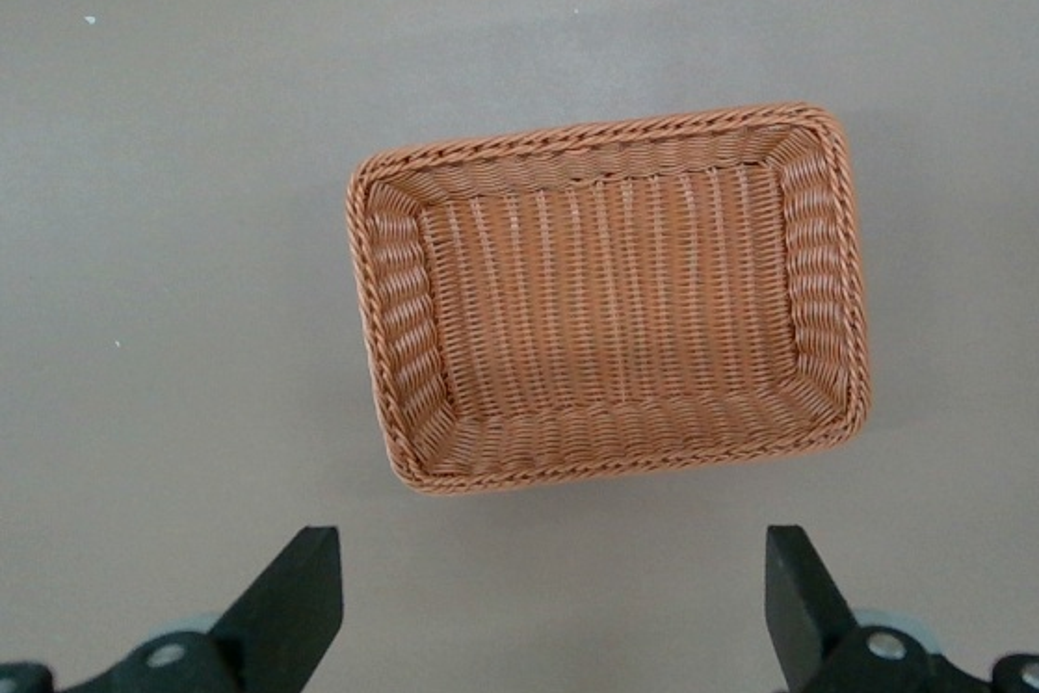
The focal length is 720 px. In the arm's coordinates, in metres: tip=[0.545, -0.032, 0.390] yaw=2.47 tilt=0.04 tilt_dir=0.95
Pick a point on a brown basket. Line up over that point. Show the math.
Brown basket: at (604, 298)
Where the gripper would land: (586, 285)
Offset right in the image ≈ 0.014 m
Offset up in the image ≈ -0.009 m
Image right, in the arm's axes = (cos(yaw), sin(yaw)) = (cos(2.47), sin(2.47)) = (-0.783, 0.622)
Image up, in the arm's axes = (-sin(yaw), cos(yaw)) = (-0.622, -0.783)
Move = offset right · image right + offset up · image up = 0.014 · (-0.783, 0.622) + (-0.009) · (-0.622, -0.783) = (-0.005, 0.016) m
Target = tip + move = (0.545, -0.032) + (-0.005, 0.016) = (0.540, -0.016) m
Distance to move = √((-0.005)² + 0.016²) = 0.017 m
Lined up to begin with (within 0.02 m)? 0.017 < 0.02, so yes
